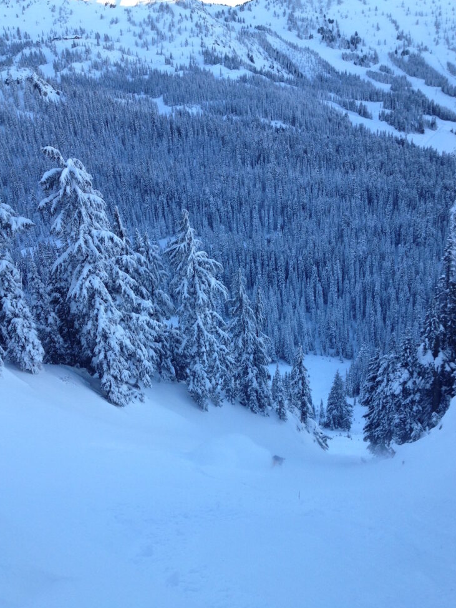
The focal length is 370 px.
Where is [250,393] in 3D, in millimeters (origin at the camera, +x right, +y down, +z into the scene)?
(1647, 6594, 27523)

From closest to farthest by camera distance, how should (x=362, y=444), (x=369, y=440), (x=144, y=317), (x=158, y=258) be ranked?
1. (x=144, y=317)
2. (x=158, y=258)
3. (x=369, y=440)
4. (x=362, y=444)

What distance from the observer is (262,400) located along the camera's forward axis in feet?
91.4

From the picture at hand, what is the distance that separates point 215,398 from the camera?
25.2 metres

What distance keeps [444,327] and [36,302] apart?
2279 centimetres

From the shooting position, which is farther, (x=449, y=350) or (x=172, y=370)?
(x=172, y=370)

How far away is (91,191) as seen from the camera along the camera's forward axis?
58.6ft

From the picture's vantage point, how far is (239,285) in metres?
26.4

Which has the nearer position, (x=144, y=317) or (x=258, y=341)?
(x=144, y=317)

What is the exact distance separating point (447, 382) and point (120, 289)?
19.6m

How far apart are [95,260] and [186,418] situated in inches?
417

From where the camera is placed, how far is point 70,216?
17401 mm

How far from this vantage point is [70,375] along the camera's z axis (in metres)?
19.5

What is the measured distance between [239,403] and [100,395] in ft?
39.0

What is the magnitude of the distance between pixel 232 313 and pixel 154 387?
7597 mm

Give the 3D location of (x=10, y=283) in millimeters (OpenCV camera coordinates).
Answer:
(-9565, -911, 16480)

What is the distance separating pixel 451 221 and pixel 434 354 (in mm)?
12871

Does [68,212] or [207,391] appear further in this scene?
[207,391]

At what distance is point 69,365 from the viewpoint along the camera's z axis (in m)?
22.0

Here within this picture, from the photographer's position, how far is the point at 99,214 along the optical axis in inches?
700

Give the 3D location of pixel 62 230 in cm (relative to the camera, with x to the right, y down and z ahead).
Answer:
(-768, -341, 1726)

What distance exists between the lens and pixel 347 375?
255 feet

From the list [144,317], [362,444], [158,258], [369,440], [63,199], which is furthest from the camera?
[362,444]
